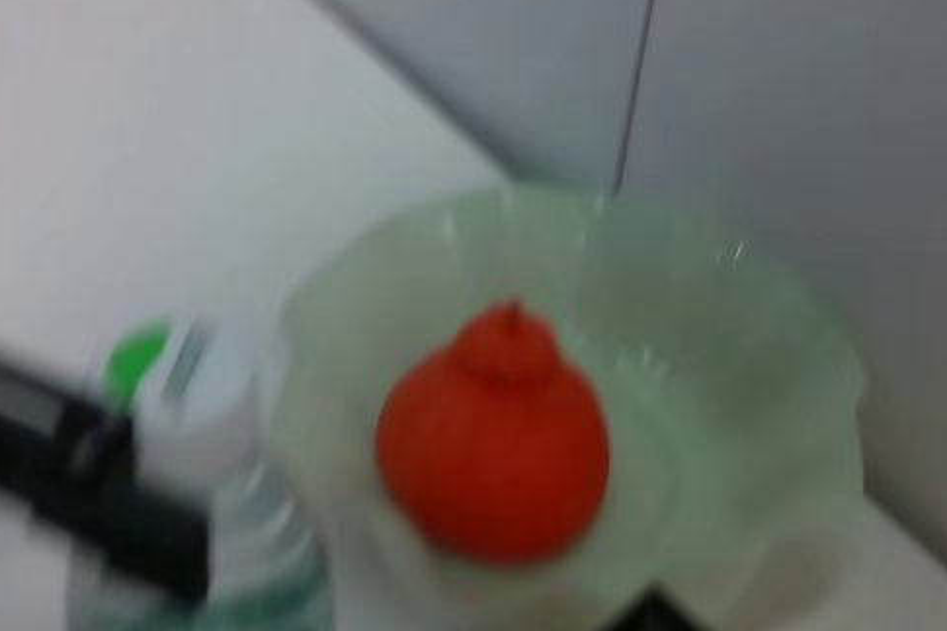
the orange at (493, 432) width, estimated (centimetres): 8
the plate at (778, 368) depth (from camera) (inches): 19
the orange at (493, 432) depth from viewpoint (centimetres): 40
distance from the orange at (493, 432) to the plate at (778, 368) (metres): 0.13
